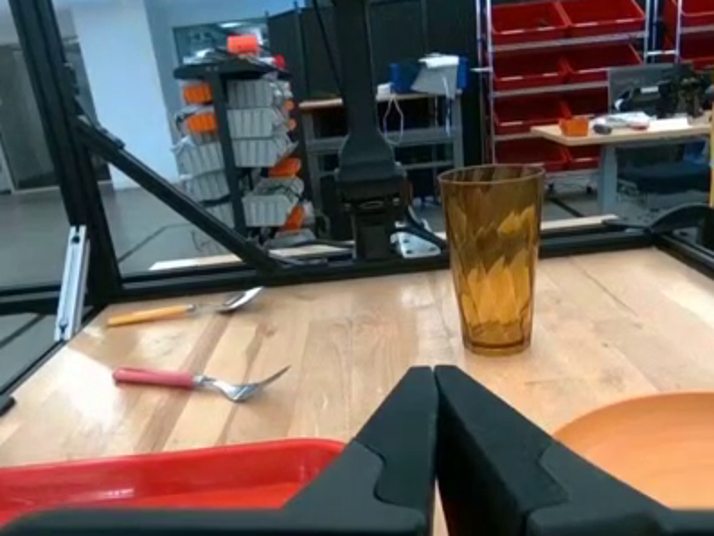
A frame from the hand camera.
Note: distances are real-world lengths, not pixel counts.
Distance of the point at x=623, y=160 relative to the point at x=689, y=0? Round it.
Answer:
roughly 1.8 m
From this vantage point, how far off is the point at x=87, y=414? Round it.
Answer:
roughly 0.5 m
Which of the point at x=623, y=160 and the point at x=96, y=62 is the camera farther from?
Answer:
the point at x=96, y=62
